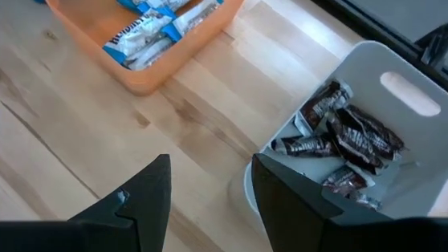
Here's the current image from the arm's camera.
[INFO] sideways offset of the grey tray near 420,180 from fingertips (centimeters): right: 20.3
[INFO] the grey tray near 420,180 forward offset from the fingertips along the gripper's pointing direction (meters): 0.113
